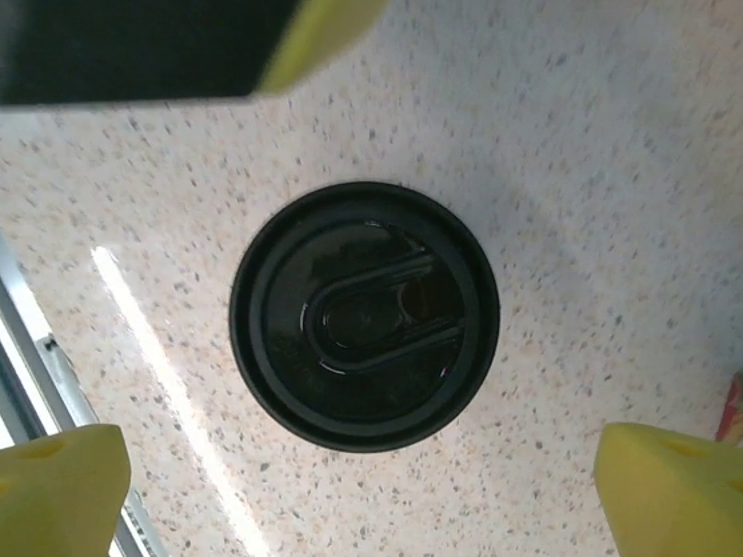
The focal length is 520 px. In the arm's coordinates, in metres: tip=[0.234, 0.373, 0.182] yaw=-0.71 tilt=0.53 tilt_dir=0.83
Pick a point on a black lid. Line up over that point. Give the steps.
Black lid: pixel (364, 309)
Spot straight below the gripper: (356, 385)
Gap right in the image ≈ 0.003 m
Gap up in the image ≈ 0.024 m
Image right, in the arm's axes = (cos(yaw), sin(yaw)) = (cos(-0.71), sin(-0.71)) = (0.758, -0.652)
Image up, in the arm's axes = (-sin(yaw), cos(yaw)) = (0.652, 0.758)
Move = gap right * image right + gap up * image up = 0.003 * (0.758, -0.652) + 0.024 * (0.652, 0.758) = (0.018, 0.016) m
Goal = tip + move = (0.234, 0.373) + (0.018, 0.016) = (0.252, 0.389) m
Length of the move = sqrt(0.018^2 + 0.016^2) = 0.024 m
Lined up to begin with (within 0.02 m)? 0.024 >= 0.02, so no
